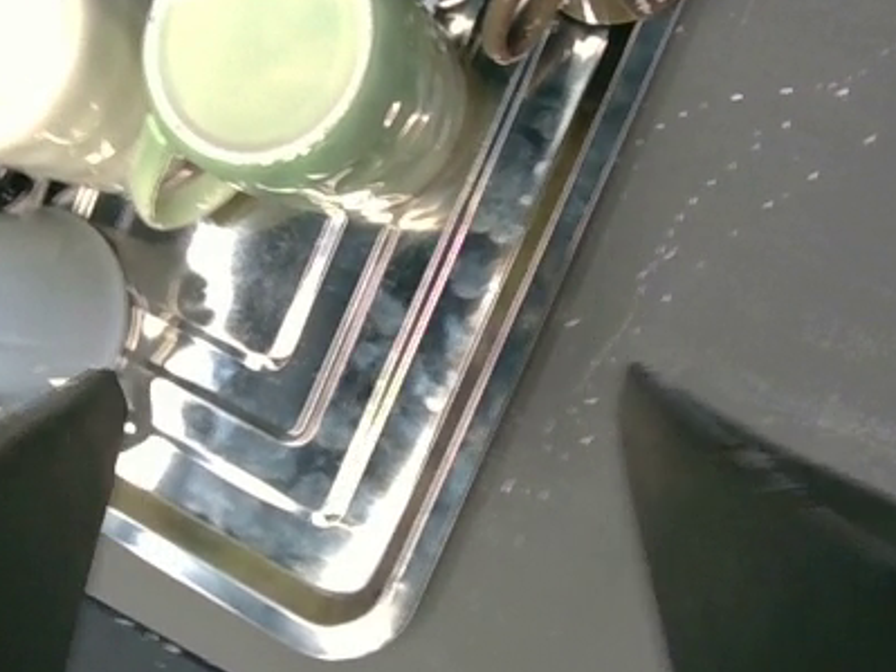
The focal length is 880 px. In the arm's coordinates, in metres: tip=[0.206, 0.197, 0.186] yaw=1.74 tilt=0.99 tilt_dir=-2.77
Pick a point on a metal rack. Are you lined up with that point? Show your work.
Metal rack: at (373, 607)
Where the gripper would land if it went straight down: (512, 368)
Error right in the image ≈ -0.052 m
Error up in the image ≈ -0.089 m
Image right, in the arm's axes = (cos(yaw), sin(yaw)) = (cos(1.74), sin(1.74)) = (-0.168, 0.986)
Image up, in the arm's axes = (-sin(yaw), cos(yaw)) = (-0.986, -0.168)
Move = error right * image right + error up * image up = -0.052 * (-0.168, 0.986) + (-0.089) * (-0.986, -0.168) = (0.096, -0.036) m
New position = tip + move = (0.206, 0.197) + (0.096, -0.036) = (0.302, 0.161) m
Length of the move = sqrt(0.096^2 + (-0.036)^2) = 0.103 m
Lined up (within 0.02 m)? 0.103 >= 0.02, so no
